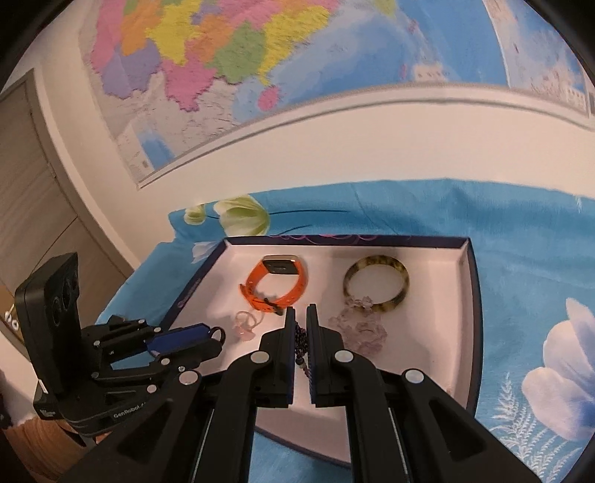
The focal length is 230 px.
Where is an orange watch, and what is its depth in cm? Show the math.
Location: (271, 263)
Endpoints: (252, 306), (299, 259)
Apparent size = √((299 − 252)² + (306 − 259)²) = 66 px
True size ≈ 6.7 cm
Depth = focal length × true size / apparent size = 230 × 6.7 / 66 = 23.3 cm
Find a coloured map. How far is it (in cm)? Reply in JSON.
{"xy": [160, 84], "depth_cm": 25.0}
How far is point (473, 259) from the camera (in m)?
0.144
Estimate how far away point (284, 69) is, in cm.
19.3
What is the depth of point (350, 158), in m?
0.250
